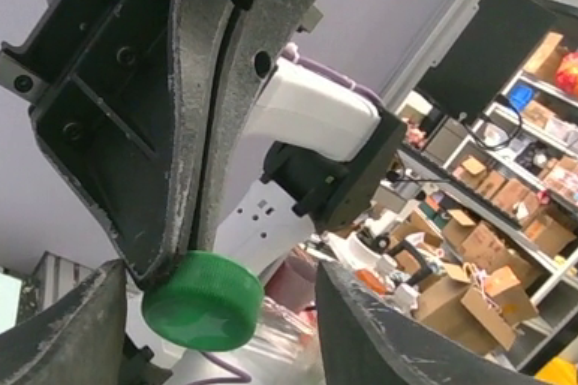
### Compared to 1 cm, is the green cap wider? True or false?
True

